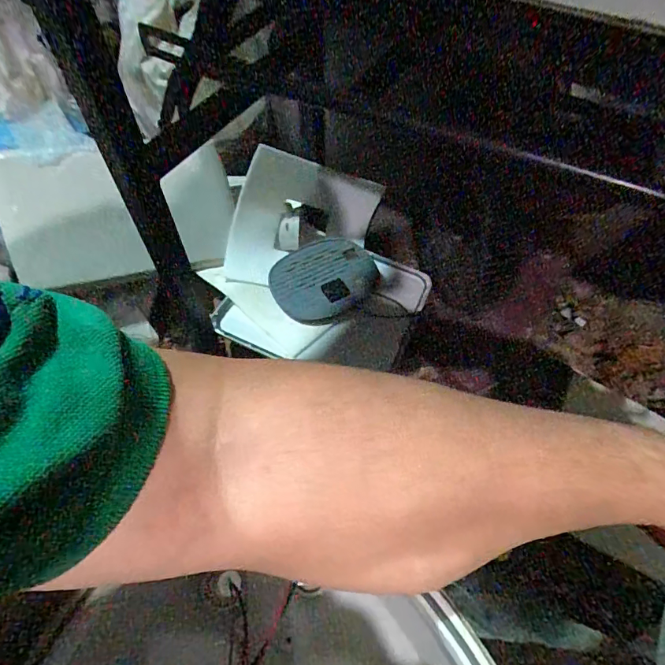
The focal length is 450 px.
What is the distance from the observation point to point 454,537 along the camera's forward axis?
0.197 metres

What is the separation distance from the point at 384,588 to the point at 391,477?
5.6 cm

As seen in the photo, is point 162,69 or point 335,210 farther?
point 335,210

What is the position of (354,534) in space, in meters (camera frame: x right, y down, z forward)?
(0.009, 0.082, 0.182)

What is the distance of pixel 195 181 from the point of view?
825 mm

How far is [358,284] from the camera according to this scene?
0.798m

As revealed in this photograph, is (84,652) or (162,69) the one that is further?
(162,69)

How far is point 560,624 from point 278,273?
23.68 inches

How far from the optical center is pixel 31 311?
0.144m

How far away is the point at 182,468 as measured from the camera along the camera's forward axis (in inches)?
6.47

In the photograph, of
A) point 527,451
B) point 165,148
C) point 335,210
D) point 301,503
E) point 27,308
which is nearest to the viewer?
point 27,308

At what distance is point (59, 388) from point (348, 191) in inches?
27.91

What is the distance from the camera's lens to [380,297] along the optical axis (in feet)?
2.571

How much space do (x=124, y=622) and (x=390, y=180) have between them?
70.9cm

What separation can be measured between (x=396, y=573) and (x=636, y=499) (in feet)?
0.430

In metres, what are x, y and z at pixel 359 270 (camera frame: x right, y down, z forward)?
(0.049, -0.112, 0.813)

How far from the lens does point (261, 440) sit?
0.578ft

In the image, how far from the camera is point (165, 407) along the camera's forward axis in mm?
163

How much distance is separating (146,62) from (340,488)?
75.9cm

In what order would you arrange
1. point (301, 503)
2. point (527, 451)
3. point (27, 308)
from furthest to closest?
point (527, 451)
point (301, 503)
point (27, 308)

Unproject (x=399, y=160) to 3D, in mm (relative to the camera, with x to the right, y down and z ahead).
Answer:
(110, -285, 742)

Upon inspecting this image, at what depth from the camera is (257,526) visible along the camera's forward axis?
0.175 metres

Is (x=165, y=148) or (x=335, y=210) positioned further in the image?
(x=335, y=210)
